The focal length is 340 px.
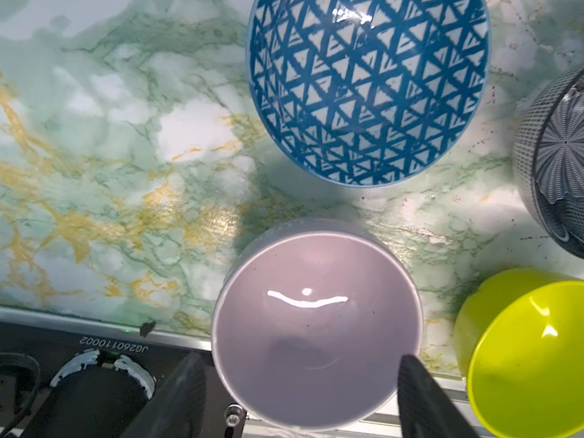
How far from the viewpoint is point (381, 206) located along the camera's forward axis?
0.792 ft

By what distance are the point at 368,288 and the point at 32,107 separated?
0.773 ft

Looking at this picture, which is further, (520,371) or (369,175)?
(520,371)

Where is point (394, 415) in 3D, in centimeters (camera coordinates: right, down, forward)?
(8.5, 14.9, 30.0)

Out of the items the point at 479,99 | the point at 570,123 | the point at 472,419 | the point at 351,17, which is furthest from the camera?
the point at 472,419

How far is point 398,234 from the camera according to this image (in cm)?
24.9

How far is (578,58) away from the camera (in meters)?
0.220

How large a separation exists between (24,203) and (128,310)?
3.67 inches

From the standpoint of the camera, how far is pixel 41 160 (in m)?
0.213

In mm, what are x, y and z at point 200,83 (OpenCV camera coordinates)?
(-56, -79, 206)

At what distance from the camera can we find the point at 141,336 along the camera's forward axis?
25.6 cm

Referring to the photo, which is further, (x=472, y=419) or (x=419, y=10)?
(x=472, y=419)

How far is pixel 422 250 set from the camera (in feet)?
0.836

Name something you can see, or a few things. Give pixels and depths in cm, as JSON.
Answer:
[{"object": "blue geometric bowl", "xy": [370, 49], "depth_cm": 19.7}, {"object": "lilac bowl", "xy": [317, 294], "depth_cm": 25.7}, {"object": "lime-green bowl", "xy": [546, 358], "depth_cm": 27.2}]

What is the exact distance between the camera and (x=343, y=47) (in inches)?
7.71

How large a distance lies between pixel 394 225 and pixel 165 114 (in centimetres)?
17.0

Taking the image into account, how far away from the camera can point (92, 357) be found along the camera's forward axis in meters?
0.238

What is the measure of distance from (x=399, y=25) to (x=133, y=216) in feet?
0.657
